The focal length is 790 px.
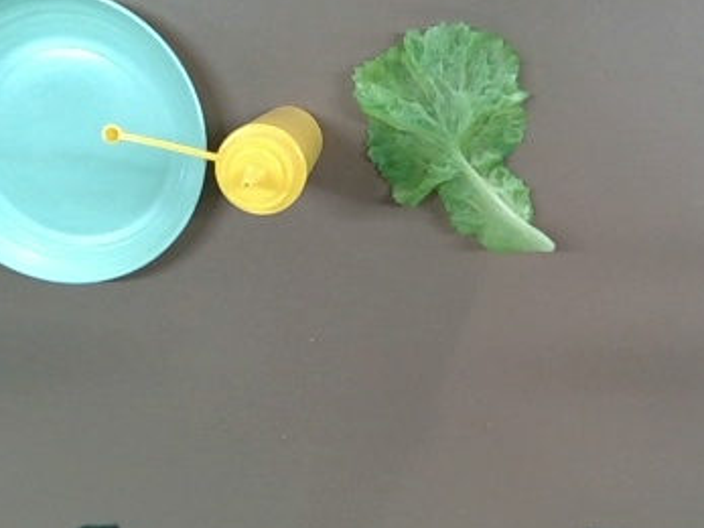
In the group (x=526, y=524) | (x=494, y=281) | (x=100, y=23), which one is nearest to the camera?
(x=100, y=23)

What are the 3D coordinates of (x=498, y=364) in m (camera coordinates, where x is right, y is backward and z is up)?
(0.110, -0.583, -0.075)

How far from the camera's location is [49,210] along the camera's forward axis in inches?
22.57

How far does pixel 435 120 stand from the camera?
20.51 inches

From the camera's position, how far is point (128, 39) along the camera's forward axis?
529mm

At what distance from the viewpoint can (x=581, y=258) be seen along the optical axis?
55.8 centimetres

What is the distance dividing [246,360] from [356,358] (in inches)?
3.24

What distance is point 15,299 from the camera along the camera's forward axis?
60.0 centimetres

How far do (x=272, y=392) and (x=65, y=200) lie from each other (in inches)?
8.04

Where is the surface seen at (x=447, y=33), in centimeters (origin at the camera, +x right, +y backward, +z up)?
(6.4, -51.9, 15.3)

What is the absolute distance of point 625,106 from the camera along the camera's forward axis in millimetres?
528

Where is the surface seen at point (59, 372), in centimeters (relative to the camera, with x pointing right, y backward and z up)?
(-22.1, -61.2, -8.2)

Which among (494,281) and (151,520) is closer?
(494,281)

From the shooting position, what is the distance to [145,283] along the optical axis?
588 millimetres

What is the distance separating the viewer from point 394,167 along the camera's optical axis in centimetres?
54.2

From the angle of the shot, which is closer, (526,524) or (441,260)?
(441,260)

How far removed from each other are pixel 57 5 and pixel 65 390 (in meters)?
0.282

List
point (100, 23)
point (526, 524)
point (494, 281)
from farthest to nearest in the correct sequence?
1. point (526, 524)
2. point (494, 281)
3. point (100, 23)

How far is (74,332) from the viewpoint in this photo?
603mm

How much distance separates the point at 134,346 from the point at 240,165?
0.248 m

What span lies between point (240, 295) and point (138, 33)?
0.193 metres

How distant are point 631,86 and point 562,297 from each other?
157 millimetres

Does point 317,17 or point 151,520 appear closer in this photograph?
point 317,17
